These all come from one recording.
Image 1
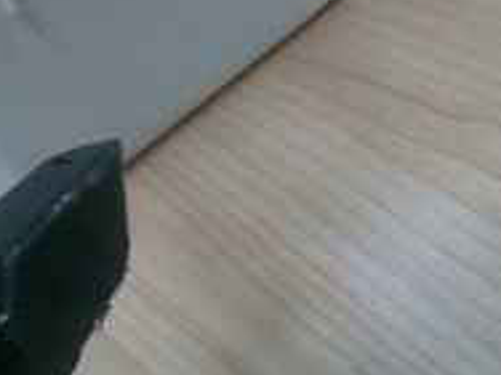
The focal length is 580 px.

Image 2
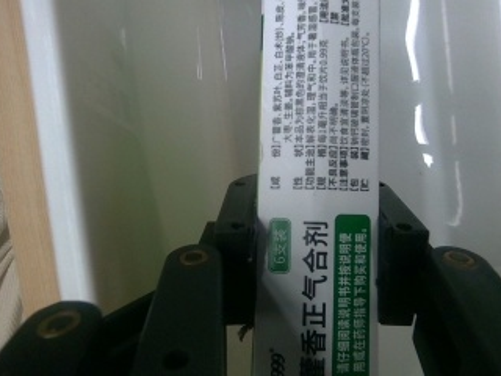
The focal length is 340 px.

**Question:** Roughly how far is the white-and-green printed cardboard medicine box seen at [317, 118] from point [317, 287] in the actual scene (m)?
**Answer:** Approx. 0.041 m.

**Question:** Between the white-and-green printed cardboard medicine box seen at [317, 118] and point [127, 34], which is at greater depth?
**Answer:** Point [127, 34].

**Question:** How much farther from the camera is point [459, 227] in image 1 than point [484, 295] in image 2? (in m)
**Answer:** 0.092 m.

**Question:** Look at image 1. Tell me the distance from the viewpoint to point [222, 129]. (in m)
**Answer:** Approx. 0.193 m.

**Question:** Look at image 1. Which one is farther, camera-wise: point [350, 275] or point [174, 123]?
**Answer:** Point [174, 123].

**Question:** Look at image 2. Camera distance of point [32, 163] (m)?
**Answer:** Approx. 0.217 m.

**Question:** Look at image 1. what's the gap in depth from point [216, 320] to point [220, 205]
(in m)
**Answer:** Approx. 0.023 m.

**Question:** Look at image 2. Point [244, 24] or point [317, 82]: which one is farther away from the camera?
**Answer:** Point [244, 24].

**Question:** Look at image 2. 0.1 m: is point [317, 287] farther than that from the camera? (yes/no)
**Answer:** No.

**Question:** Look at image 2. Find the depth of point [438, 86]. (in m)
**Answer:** Approx. 0.176 m.

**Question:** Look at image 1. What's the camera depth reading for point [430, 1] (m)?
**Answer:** Approx. 0.218 m.

